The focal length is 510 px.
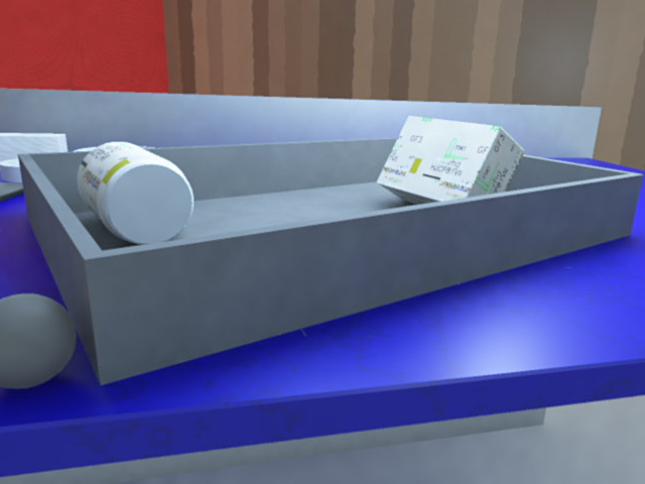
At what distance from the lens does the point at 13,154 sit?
890 millimetres

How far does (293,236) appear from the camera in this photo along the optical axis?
0.337m

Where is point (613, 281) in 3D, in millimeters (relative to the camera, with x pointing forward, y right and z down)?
(457, 270, 37)

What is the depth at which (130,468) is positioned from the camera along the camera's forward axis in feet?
4.271

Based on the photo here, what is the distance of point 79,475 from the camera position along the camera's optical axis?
128.1cm

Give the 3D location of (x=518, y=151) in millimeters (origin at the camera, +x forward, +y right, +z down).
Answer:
(607, 239, -110)

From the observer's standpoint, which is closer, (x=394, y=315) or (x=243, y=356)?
(x=243, y=356)

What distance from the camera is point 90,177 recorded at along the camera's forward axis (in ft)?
1.710

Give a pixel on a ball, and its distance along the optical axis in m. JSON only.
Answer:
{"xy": [21, 341], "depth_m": 0.267}

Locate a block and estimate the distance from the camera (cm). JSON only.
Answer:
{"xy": [13, 145], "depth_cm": 88.5}

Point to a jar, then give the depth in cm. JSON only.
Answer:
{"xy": [135, 193], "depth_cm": 48.6}

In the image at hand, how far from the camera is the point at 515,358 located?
1.069 ft

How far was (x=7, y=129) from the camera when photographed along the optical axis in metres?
1.021

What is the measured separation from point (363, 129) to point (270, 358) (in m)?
0.895

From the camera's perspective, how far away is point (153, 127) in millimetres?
1066

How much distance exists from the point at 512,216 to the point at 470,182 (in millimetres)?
127

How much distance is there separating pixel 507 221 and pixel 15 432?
396 mm

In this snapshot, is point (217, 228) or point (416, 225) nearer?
point (416, 225)

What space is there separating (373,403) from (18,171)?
72.6 cm
